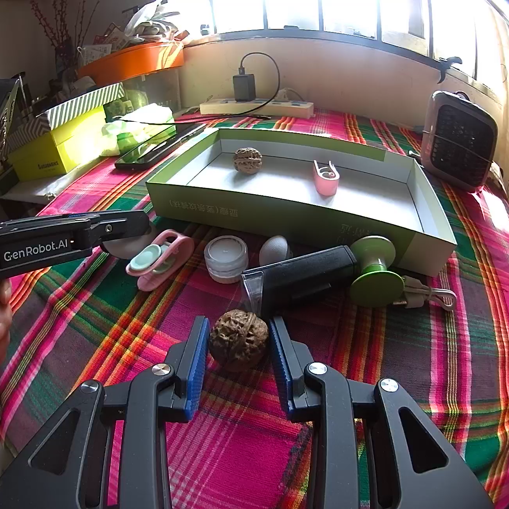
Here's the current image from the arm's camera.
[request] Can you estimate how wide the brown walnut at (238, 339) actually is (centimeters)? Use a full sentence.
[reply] The width of the brown walnut at (238, 339) is 3 cm.
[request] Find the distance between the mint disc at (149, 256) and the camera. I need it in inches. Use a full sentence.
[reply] The camera is separated from the mint disc at (149, 256) by 6 in.
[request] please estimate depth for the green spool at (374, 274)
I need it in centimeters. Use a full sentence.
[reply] The green spool at (374, 274) sits 11 cm from the camera.
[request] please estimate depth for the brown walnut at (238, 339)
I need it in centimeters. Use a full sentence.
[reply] The estimated depth of the brown walnut at (238, 339) from the camera is 11 cm.
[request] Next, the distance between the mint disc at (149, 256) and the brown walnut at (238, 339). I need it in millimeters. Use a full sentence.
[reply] Between the mint disc at (149, 256) and the brown walnut at (238, 339), the distance is 79 mm.
